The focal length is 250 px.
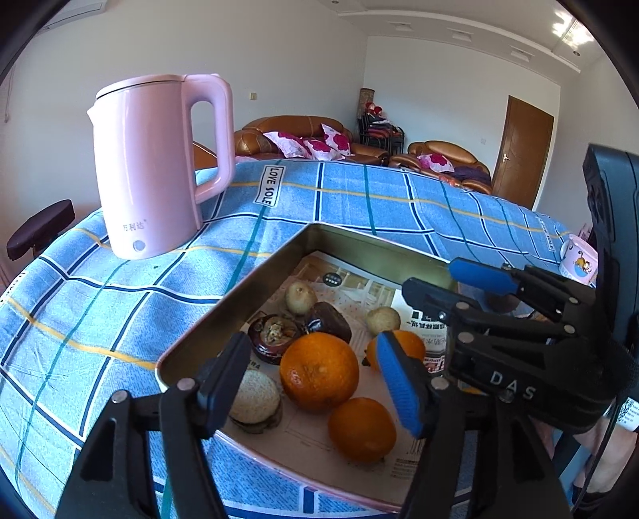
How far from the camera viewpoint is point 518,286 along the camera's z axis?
0.121 metres

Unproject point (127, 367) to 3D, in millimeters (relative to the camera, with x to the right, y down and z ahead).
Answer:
(-131, 67, 127)

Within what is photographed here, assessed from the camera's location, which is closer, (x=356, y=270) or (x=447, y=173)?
(x=356, y=270)

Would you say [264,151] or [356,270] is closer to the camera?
[356,270]

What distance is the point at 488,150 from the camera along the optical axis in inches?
109.98

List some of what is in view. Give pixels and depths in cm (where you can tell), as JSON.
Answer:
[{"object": "small printed cup", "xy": [578, 262]}, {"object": "big orange", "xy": [319, 371], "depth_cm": 12.0}, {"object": "metal tin", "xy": [224, 303], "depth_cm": 14.3}, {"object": "tall pink kettle", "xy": [156, 168], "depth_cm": 21.1}, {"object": "round pale cake", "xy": [253, 399], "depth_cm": 11.0}]

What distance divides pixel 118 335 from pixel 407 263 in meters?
0.264

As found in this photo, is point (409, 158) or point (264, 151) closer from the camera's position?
point (264, 151)

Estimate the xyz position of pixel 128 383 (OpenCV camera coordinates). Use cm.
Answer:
(-12.5, 7.5, 11.8)

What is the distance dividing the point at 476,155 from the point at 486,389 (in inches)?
170.53

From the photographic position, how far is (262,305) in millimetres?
202

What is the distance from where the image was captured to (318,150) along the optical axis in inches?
89.89

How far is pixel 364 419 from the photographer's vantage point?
105 millimetres

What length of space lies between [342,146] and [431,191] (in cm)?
276.4

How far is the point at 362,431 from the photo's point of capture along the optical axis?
100 millimetres

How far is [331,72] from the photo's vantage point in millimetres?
2719

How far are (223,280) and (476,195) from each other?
0.483 metres

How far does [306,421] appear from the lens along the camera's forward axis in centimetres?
12.8
